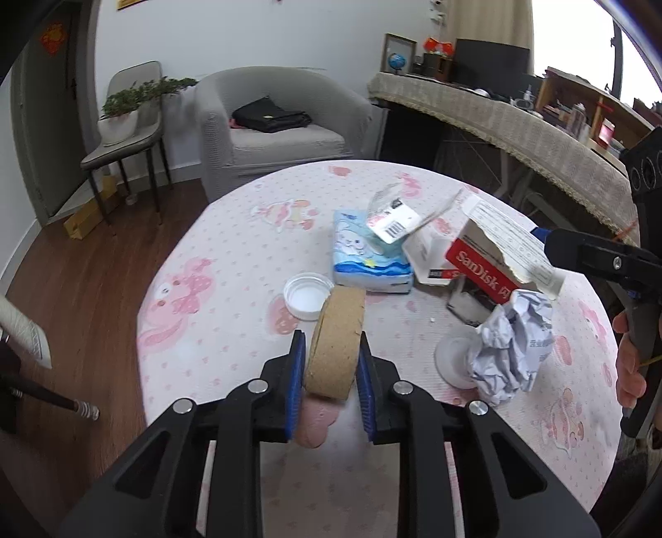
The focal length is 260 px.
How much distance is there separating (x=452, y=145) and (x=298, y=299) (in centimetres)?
166.2

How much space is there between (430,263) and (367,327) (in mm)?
78

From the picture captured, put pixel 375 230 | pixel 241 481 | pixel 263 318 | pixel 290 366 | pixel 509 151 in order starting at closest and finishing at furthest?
pixel 241 481 → pixel 290 366 → pixel 263 318 → pixel 375 230 → pixel 509 151

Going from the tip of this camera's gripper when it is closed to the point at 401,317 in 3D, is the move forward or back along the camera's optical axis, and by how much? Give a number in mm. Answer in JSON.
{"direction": "forward", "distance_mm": 25}

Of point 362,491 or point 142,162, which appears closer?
point 362,491

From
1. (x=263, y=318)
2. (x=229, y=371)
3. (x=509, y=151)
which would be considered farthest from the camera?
(x=509, y=151)

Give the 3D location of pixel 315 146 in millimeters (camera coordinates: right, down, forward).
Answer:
(-55, -498, 909)

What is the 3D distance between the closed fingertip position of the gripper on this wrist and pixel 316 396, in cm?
3.0

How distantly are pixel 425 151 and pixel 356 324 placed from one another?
166.7 centimetres

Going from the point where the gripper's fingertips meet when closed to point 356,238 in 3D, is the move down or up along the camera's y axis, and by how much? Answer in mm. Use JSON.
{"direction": "up", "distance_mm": 60}

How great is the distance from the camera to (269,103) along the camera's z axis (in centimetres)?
105.9

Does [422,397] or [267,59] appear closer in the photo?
[422,397]

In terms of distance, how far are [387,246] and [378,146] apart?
141.5cm

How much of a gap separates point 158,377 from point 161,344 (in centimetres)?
2.1

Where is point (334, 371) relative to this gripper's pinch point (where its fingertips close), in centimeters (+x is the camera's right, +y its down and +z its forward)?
(0.3, 0.5, -3.2)

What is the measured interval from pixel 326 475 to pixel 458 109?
3.967ft

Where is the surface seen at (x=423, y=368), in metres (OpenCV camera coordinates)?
(0.054, 0.054, 0.131)

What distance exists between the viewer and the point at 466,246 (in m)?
0.158

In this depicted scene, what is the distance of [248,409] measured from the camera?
0.215 ft

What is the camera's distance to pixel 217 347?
12.7 cm

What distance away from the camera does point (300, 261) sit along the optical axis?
0.182 metres

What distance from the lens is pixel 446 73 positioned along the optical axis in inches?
44.74

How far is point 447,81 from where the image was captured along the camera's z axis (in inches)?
46.26

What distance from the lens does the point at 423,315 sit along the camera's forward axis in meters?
0.158

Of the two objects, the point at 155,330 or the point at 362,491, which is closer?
the point at 362,491

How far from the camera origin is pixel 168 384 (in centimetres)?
10.6

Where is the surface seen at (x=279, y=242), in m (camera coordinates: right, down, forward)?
(-0.038, -0.024, 0.194)
